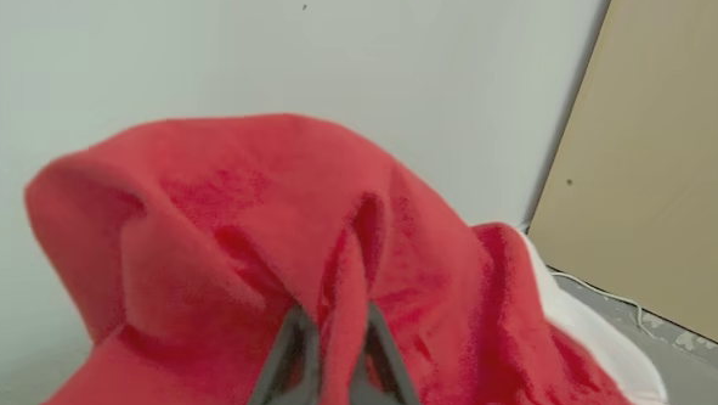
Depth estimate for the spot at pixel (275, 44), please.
Approximately 23.2 in.

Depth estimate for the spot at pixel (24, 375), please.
Approximately 13.3 in.

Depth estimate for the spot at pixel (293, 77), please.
Approximately 24.3 in.

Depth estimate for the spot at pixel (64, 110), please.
Approximately 18.1 in.

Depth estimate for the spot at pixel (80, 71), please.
Approximately 18.1 in.

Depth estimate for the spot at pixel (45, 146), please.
Approximately 17.9 in.

